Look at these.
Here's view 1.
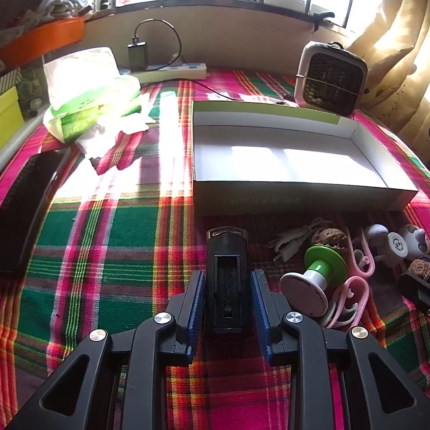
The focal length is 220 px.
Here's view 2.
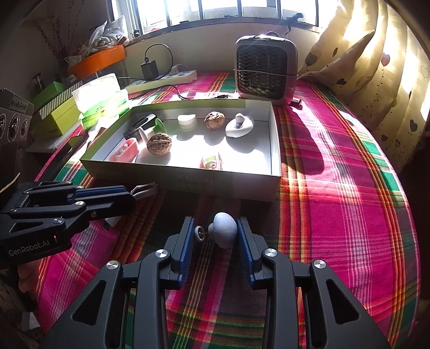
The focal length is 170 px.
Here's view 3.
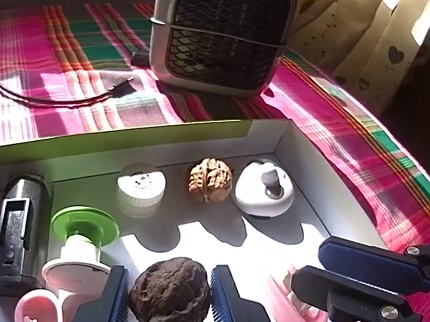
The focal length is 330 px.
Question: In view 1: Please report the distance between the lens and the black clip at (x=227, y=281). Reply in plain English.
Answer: About 10.9 centimetres.

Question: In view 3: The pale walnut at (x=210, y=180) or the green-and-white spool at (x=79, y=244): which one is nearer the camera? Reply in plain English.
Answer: Closer: the green-and-white spool

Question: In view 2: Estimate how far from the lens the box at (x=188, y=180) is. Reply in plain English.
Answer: Roughly 14.5 centimetres from the viewpoint.

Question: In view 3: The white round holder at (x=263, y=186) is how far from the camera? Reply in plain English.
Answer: Depth: 19.6 centimetres.

